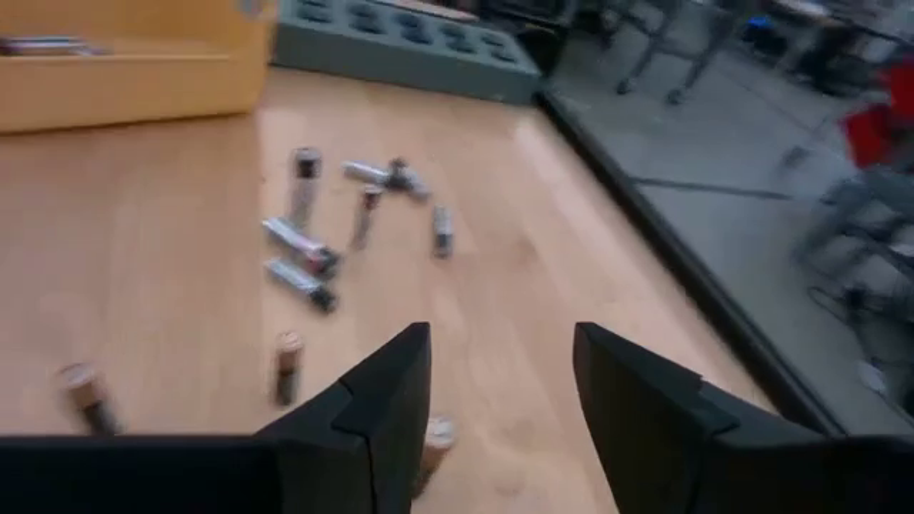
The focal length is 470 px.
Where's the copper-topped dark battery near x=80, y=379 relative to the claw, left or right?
left
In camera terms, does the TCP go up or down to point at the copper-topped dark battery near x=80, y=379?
down
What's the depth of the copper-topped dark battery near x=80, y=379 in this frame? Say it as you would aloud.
six inches
